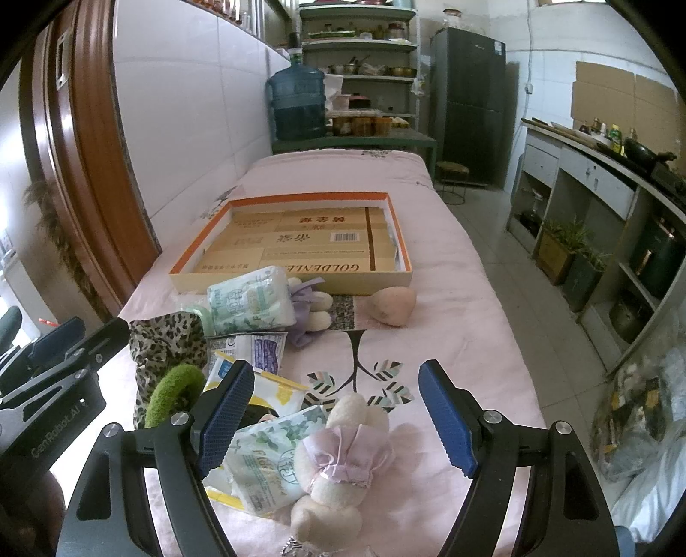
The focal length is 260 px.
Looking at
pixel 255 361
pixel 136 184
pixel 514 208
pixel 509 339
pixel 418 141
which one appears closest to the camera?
pixel 255 361

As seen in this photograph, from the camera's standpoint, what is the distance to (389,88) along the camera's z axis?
72.87 inches

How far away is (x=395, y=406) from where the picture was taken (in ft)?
0.657

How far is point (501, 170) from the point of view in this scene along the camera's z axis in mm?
1975

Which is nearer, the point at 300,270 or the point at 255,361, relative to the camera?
the point at 255,361

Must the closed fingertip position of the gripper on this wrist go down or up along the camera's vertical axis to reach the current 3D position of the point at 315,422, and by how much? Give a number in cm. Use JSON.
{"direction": "down", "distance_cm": 4.9}

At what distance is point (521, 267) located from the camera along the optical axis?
1186mm

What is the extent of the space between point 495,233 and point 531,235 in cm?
27.2

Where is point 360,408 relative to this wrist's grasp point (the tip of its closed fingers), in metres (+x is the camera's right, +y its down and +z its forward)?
(0.012, 0.034, 0.021)

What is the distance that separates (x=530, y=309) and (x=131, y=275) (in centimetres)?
136.4

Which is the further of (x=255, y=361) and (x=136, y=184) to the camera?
(x=136, y=184)

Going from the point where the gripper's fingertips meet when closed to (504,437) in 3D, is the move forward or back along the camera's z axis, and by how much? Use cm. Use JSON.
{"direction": "back", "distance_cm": 7.2}

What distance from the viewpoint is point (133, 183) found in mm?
304

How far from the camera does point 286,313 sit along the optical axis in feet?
0.723

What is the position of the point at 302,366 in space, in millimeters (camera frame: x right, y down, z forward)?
(-33, 67, 233)

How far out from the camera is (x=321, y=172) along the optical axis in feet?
2.105

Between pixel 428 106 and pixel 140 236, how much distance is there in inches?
97.47

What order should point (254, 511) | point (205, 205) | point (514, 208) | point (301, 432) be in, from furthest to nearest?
point (514, 208)
point (205, 205)
point (301, 432)
point (254, 511)

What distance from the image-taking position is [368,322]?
0.884ft

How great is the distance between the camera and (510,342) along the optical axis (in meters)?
0.237

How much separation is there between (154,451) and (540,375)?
3.513 ft

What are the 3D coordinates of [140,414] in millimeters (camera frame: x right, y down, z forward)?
(-156, 95, 148)

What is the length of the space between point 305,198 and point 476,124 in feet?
7.135

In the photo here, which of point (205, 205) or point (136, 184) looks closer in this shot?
point (136, 184)

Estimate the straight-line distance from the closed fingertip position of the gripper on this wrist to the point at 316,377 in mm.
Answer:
105

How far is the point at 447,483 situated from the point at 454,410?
0.130 meters

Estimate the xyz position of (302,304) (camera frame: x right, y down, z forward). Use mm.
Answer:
(-34, 11, 246)
